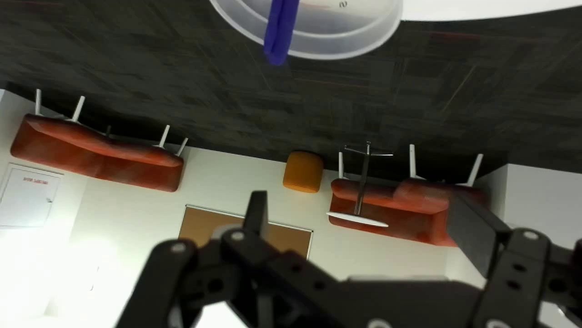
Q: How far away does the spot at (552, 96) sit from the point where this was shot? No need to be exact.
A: 2.0 m
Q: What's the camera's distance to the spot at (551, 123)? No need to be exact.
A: 2.4 m
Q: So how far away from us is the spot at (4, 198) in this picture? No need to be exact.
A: 4.9 m
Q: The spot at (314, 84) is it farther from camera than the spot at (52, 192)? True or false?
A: false
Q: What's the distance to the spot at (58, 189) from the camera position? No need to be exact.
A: 5.7 m
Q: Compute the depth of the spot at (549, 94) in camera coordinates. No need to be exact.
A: 2.0 m
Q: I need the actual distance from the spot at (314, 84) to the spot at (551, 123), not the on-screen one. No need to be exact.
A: 1.7 m
